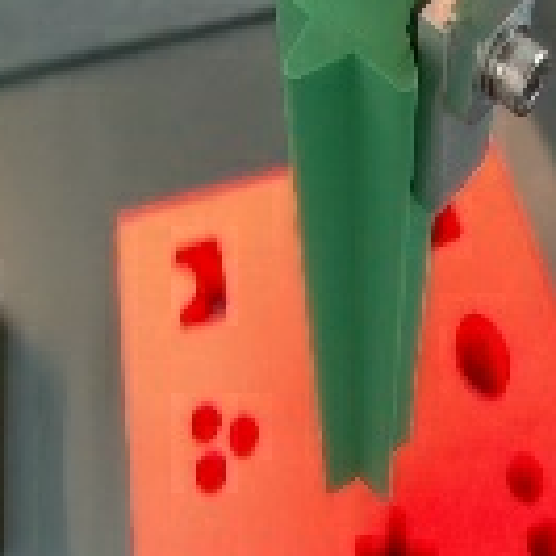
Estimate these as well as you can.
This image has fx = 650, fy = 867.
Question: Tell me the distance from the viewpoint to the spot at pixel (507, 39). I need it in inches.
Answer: approx. 4.4in

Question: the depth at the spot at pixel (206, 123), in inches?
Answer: approx. 19.2in

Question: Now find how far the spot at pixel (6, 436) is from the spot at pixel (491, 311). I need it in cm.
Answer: approx. 27.9cm

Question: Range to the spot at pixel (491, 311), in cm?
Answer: approx. 33.8cm

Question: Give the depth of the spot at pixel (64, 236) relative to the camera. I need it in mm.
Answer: approx. 455mm

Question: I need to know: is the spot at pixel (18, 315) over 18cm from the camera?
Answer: yes

